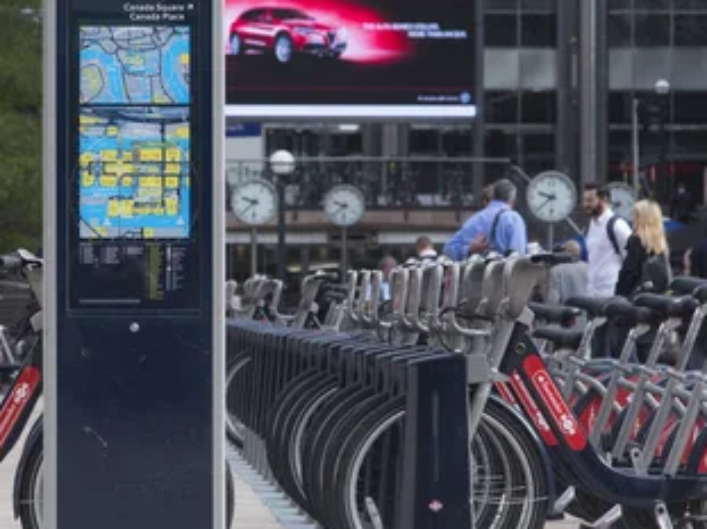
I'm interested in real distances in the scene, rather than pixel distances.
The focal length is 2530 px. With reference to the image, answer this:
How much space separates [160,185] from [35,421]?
6.61 feet

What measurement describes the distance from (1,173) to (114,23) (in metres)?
29.0

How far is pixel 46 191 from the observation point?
775 cm

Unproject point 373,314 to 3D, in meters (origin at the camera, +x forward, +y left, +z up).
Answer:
(13.04, -0.10, -0.26)

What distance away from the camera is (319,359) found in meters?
12.1

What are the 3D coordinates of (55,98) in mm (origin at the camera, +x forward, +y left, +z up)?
(7801, 922, 514)

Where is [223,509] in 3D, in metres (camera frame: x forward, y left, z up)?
(7.89, 0.40, -0.76)

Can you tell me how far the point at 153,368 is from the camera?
7.85 meters

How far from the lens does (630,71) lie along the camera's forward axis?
66763 millimetres

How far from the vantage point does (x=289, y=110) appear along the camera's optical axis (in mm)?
44719

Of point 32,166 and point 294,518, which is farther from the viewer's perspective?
point 32,166

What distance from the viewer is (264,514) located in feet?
44.5

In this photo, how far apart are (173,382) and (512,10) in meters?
59.4

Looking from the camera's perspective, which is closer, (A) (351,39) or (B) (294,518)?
(B) (294,518)

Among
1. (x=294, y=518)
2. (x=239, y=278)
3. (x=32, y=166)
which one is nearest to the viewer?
(x=294, y=518)

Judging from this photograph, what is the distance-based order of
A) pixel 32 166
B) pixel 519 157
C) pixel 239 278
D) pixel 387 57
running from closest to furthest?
pixel 32 166 < pixel 387 57 < pixel 239 278 < pixel 519 157

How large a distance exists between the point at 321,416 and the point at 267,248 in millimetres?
45727

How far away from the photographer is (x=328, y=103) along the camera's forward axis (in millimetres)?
45307

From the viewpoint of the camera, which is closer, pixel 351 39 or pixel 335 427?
pixel 335 427

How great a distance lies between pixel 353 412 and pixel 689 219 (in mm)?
44211

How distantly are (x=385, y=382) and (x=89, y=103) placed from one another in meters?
2.49

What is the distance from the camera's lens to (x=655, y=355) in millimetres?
10450

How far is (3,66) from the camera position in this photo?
37.3 m
